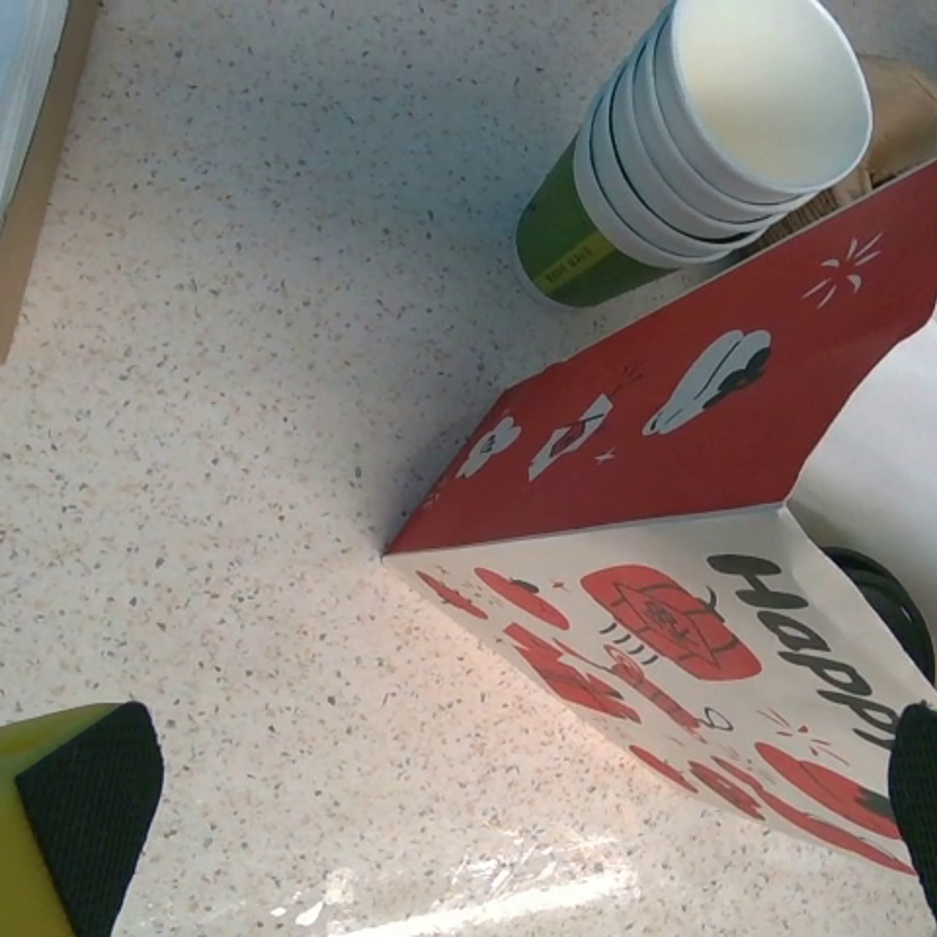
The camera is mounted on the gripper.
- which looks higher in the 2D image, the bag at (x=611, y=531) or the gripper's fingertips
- In the 2D image, the bag at (x=611, y=531) appears higher than the gripper's fingertips.
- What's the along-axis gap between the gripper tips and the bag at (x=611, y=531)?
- It's 7.6 centimeters.
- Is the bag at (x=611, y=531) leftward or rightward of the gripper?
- For the bag at (x=611, y=531), it's right.
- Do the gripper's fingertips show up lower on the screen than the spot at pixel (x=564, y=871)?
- No.
